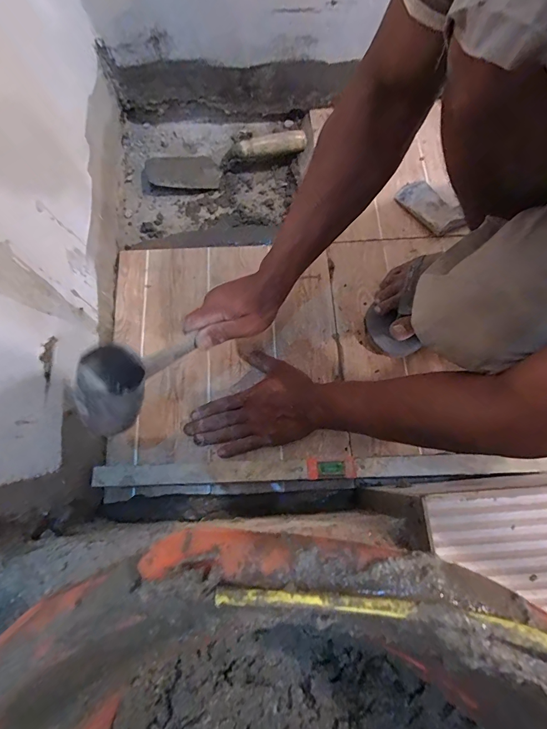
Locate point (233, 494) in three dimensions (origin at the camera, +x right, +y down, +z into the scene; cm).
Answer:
(-5.5, 17.6, 49.1)

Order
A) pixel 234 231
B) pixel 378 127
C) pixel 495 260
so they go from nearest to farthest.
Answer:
pixel 495 260, pixel 378 127, pixel 234 231

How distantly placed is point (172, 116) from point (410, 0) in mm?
583

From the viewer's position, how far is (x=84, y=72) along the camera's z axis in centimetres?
55.6

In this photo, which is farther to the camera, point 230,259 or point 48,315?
point 230,259

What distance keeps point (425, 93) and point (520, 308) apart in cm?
24.7

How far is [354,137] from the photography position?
0.377 metres

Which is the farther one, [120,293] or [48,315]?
[120,293]

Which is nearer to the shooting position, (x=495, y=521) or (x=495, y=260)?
(x=495, y=521)

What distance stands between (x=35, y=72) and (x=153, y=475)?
1.667 ft

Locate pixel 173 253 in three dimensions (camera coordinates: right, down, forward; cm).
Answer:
(-16.9, -18.8, 61.1)

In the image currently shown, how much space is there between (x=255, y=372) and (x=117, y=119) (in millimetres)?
548

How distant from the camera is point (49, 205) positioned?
1.367 feet

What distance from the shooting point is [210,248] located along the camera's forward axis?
1.990 feet

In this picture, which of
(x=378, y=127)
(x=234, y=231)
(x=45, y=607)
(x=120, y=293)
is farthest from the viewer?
(x=234, y=231)

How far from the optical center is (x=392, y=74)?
34.4cm

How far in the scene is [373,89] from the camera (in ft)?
1.156

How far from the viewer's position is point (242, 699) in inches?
7.63

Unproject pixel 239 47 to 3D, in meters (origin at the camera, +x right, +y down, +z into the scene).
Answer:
(-0.057, -0.533, 0.609)

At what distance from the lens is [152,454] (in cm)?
50.6

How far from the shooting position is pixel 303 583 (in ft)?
0.410

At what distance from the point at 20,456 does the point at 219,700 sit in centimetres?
26.5

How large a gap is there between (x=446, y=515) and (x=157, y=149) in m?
0.791
